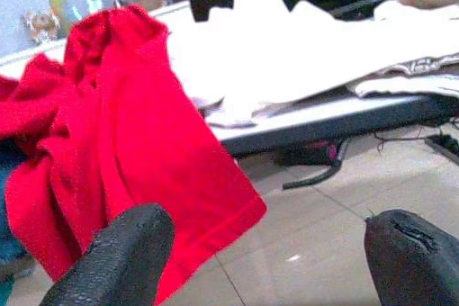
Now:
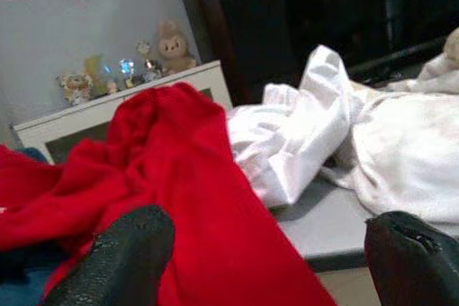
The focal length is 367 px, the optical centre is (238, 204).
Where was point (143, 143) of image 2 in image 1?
[97, 62]
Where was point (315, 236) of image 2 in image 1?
[236, 128]
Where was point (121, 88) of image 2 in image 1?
hidden
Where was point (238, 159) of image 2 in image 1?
[177, 71]
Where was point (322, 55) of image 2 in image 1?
out of view
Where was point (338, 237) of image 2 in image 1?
[253, 127]
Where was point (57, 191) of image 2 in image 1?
[13, 98]
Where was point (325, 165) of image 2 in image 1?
hidden
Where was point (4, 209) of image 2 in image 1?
out of view
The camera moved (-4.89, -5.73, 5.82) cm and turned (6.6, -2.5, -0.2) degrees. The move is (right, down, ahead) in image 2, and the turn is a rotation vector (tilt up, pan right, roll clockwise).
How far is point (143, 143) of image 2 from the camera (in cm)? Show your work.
Same point in image 1: (97, 62)
Lens distortion: small
Without the rotation = (97, 62) rotated by (-6.6, 2.5, 0.2) degrees = (120, 110)
Shift in y = 110 - 143 = -33 px
Pixels from centre = 110 - 204 = -94 px
Depth = (focal length × move down - pixels from centre × move ahead) / shift = (367 × (-5.73) - (-94) × 5.82) / (-33) = (-2102.91 - (-547.08)) / (-33) = -1555.83 / (-33) = 47.1 cm
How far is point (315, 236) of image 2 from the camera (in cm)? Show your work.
Same point in image 1: (236, 128)
Lens distortion: small
Without the rotation = (236, 128) rotated by (-6.6, 2.5, 0.2) degrees = (252, 171)
Shift in y = 171 - 236 = -65 px
Pixels from centre = 171 - 204 = -33 px
Depth = (focal length × move down - pixels from centre × move ahead) / shift = (367 × (-5.73) - (-33) × 5.82) / (-65) = (-2102.91 - (-192.06)) / (-65) = -1910.85 / (-65) = 29.4 cm
